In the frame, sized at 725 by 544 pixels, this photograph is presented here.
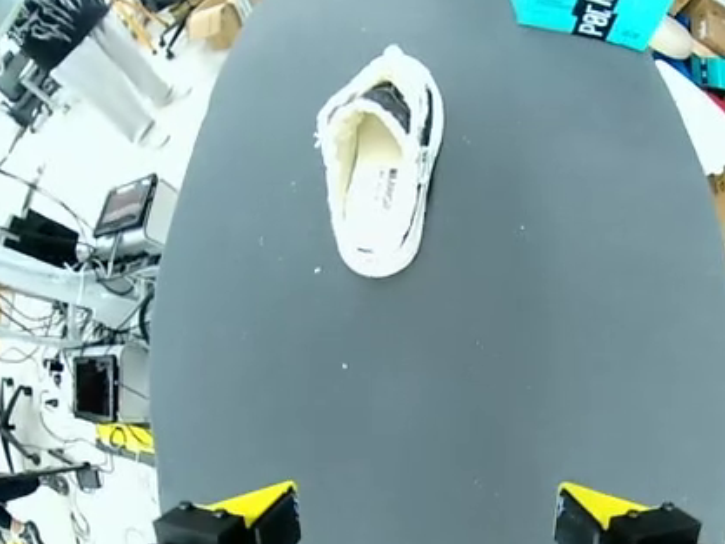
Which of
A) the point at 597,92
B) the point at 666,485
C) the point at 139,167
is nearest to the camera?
the point at 666,485

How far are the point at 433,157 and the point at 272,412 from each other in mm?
301

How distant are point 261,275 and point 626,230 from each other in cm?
38.7

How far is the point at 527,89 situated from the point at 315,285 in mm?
352

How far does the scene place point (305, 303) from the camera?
0.352 m

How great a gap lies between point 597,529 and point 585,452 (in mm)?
275

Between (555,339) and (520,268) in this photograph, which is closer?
(555,339)

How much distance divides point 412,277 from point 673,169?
14.46 inches

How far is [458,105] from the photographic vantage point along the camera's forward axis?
1.297ft

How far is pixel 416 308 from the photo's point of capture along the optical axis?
0.329 meters

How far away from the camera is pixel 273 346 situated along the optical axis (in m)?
0.345

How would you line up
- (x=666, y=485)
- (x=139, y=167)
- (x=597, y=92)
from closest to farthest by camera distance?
(x=666, y=485) < (x=597, y=92) < (x=139, y=167)

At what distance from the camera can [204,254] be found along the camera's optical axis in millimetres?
397

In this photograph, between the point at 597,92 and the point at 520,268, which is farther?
the point at 597,92

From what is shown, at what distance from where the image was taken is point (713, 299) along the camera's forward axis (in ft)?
0.886

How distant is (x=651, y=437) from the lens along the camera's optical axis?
244mm

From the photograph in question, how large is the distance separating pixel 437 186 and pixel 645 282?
0.239 meters

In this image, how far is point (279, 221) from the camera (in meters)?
0.387

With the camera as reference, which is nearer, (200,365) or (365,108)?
(365,108)

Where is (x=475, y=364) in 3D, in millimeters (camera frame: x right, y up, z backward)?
(99, -80, -303)

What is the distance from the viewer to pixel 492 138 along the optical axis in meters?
0.372

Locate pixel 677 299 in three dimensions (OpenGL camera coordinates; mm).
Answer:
(327, -10, -280)

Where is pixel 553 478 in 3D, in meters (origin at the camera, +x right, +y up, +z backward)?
(0.169, -0.181, -0.255)
